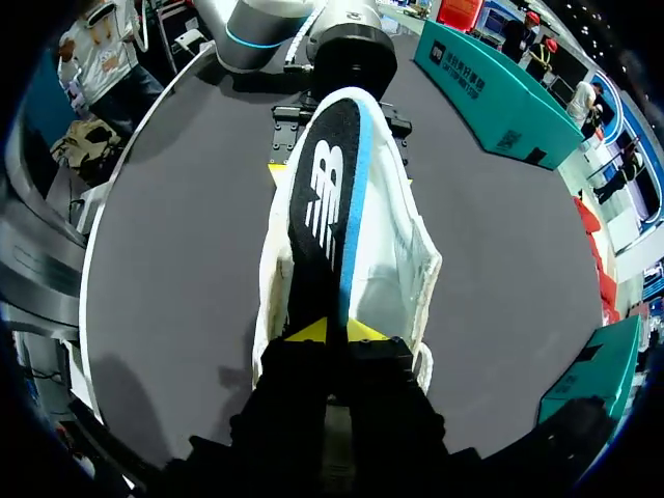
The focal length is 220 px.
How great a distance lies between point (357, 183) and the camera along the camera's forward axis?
3.87 inches

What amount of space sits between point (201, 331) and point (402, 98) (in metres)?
0.436

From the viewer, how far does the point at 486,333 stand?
0.176 m

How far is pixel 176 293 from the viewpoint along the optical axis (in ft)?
0.552

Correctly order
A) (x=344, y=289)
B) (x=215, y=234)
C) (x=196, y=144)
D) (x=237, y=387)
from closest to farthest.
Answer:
(x=344, y=289)
(x=237, y=387)
(x=215, y=234)
(x=196, y=144)

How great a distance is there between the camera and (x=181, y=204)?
8.05 inches

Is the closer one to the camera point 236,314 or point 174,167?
point 236,314

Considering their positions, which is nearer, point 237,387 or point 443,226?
point 237,387

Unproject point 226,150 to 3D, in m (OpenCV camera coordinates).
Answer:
(-0.136, -0.112, 0.238)

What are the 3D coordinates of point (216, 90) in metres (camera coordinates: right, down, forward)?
(-0.223, -0.281, 0.301)

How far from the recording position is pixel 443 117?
307mm

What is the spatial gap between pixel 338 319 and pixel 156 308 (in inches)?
7.52

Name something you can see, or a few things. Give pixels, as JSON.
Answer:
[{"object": "insole", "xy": [323, 208]}, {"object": "shoe", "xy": [399, 281]}]

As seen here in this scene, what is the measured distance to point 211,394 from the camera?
13.6 cm

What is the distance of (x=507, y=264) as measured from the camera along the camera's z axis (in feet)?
0.685

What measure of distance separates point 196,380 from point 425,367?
8.10 inches

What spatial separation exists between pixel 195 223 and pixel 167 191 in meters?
0.076

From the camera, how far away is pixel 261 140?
247mm
